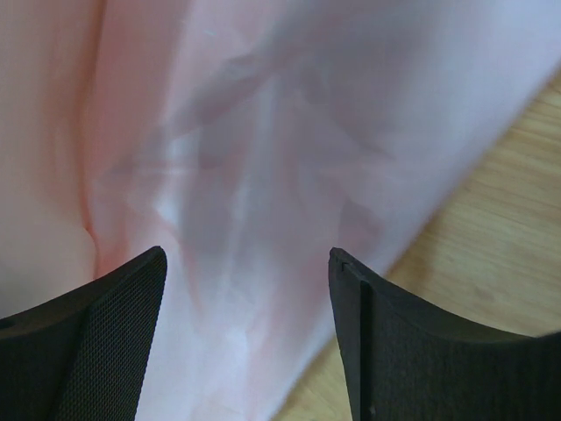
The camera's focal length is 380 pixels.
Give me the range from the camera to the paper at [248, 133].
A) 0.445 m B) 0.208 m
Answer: B
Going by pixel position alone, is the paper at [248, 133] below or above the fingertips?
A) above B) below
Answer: A
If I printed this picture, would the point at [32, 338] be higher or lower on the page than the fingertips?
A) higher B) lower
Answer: B
